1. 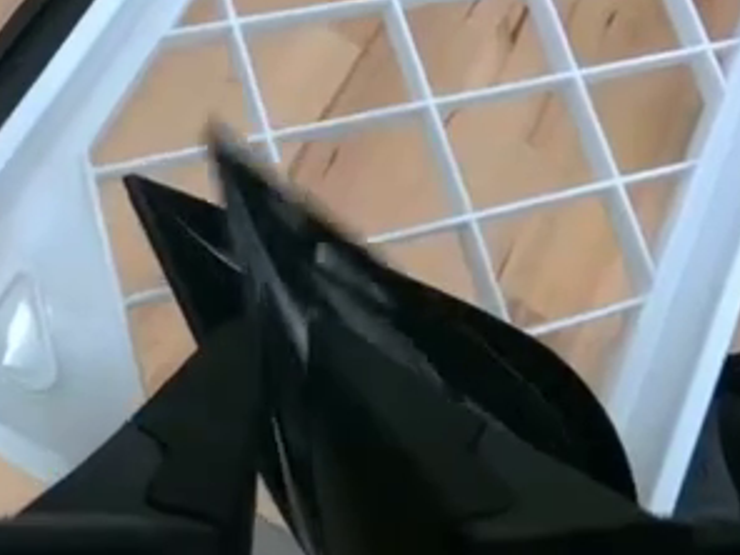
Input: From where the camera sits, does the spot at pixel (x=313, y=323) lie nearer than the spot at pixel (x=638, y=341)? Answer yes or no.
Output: yes
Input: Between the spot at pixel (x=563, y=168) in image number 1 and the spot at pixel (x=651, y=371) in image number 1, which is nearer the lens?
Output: For the spot at pixel (x=651, y=371) in image number 1 versus the spot at pixel (x=563, y=168) in image number 1, closer to the camera is the spot at pixel (x=651, y=371) in image number 1.
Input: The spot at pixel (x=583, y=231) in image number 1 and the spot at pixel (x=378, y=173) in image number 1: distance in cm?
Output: A string stretched from the spot at pixel (x=583, y=231) in image number 1 to the spot at pixel (x=378, y=173) in image number 1 would measure 9.0 centimeters.
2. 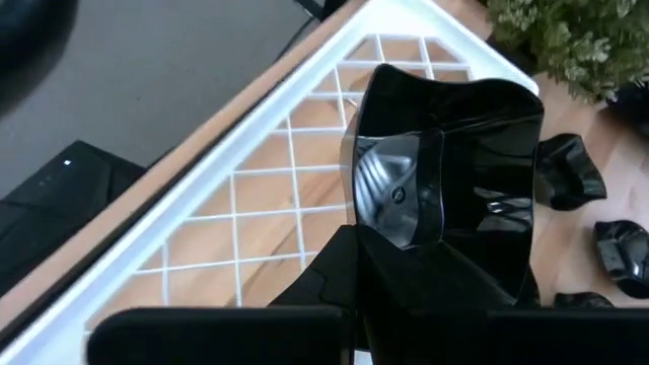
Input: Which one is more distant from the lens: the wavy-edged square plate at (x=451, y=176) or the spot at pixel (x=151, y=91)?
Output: Ranking the wavy-edged square plate at (x=451, y=176) and the spot at pixel (x=151, y=91) by depth, the farther comes out as the spot at pixel (x=151, y=91).
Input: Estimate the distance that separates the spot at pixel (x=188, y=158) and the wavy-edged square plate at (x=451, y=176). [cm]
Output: Between the spot at pixel (x=188, y=158) and the wavy-edged square plate at (x=451, y=176), the distance is 26.3 centimeters.
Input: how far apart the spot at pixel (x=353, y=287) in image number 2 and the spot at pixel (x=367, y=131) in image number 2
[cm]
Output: The Euclidean distance from the spot at pixel (x=353, y=287) in image number 2 to the spot at pixel (x=367, y=131) in image number 2 measures 8.1 centimeters.
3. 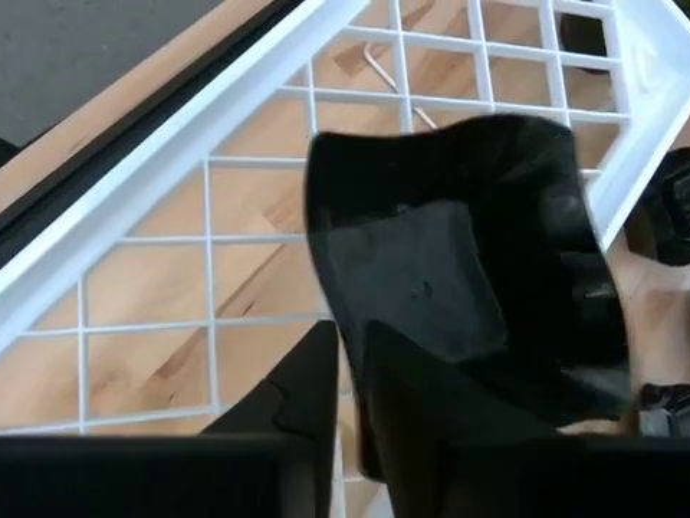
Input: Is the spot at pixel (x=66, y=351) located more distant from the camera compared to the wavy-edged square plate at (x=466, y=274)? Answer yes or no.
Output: yes
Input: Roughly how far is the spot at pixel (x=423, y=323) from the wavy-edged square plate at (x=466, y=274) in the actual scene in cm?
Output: Between the spot at pixel (x=423, y=323) and the wavy-edged square plate at (x=466, y=274), the distance is 1.8 centimeters.
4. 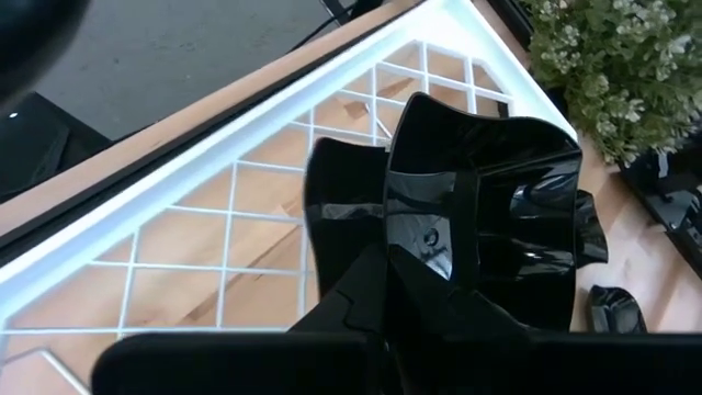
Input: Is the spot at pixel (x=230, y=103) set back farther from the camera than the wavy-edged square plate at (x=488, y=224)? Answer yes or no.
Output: yes
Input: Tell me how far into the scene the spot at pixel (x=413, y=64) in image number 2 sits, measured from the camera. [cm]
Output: The depth at the spot at pixel (x=413, y=64) in image number 2 is 23.1 centimeters.
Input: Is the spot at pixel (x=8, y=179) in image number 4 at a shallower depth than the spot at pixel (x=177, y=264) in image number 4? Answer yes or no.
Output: no
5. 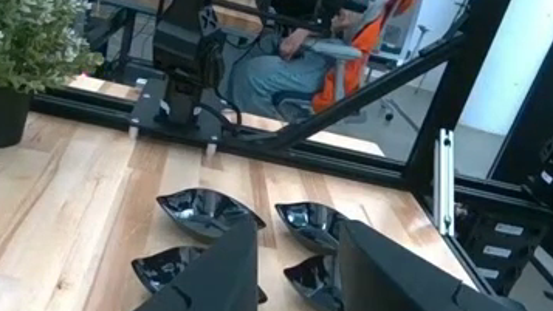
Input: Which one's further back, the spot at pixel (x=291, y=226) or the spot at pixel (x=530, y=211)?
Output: Ranking the spot at pixel (x=291, y=226) and the spot at pixel (x=530, y=211) by depth, the farther comes out as the spot at pixel (x=530, y=211).
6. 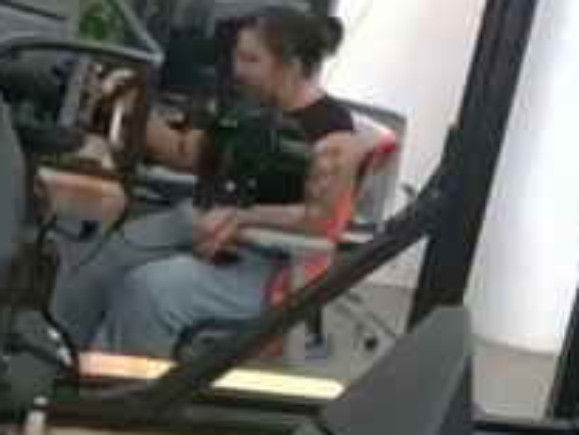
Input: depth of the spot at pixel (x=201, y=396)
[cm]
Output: The camera is separated from the spot at pixel (x=201, y=396) by 78.5 centimeters.
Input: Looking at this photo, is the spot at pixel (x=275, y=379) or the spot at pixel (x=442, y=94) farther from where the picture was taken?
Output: From the camera's viewpoint, the farther of the spot at pixel (x=275, y=379) and the spot at pixel (x=442, y=94) is the spot at pixel (x=442, y=94).
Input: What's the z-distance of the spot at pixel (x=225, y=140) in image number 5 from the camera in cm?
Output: From where the picture was taken, the spot at pixel (x=225, y=140) in image number 5 is about 69.6 centimeters away.
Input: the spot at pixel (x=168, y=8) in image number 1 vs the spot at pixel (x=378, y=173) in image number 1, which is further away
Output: From the camera's viewpoint, the farther of the spot at pixel (x=168, y=8) in image number 1 and the spot at pixel (x=378, y=173) in image number 1 is the spot at pixel (x=378, y=173) in image number 1.
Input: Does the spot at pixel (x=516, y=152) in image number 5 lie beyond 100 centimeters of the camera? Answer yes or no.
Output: yes
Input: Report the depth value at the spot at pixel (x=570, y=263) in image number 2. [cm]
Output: The depth at the spot at pixel (x=570, y=263) in image number 2 is 38.7 centimeters.
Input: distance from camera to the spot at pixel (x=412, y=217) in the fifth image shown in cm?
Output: From where the picture was taken, the spot at pixel (x=412, y=217) in the fifth image shown is about 67.7 centimeters away.
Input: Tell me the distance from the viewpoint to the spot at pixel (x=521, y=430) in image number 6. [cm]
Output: From where the picture was taken, the spot at pixel (x=521, y=430) in image number 6 is about 84.3 centimeters away.
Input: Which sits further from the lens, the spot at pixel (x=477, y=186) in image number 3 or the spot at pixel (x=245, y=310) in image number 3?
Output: Given the spot at pixel (x=245, y=310) in image number 3 and the spot at pixel (x=477, y=186) in image number 3, the farther one from the lens is the spot at pixel (x=245, y=310) in image number 3.
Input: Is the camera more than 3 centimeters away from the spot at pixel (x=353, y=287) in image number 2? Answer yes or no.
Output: yes
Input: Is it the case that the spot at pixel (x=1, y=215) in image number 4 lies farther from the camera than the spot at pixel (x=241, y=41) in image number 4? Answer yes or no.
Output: no
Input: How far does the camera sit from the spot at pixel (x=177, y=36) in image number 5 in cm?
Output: The spot at pixel (x=177, y=36) in image number 5 appears at a camera distance of 59.8 centimeters.
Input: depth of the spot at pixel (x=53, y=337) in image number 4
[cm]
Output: From where the picture was taken, the spot at pixel (x=53, y=337) in image number 4 is about 23.7 centimeters away.
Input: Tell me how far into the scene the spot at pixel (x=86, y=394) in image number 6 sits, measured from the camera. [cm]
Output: The camera's distance to the spot at pixel (x=86, y=394) in image number 6 comes out to 75.1 centimeters.
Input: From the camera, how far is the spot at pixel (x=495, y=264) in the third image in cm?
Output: As far as I can tell, the spot at pixel (x=495, y=264) in the third image is 12.1 centimeters from the camera.
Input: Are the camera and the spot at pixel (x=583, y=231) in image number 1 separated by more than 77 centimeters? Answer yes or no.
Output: no
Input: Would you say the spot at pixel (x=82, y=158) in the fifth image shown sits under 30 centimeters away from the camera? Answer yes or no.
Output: no
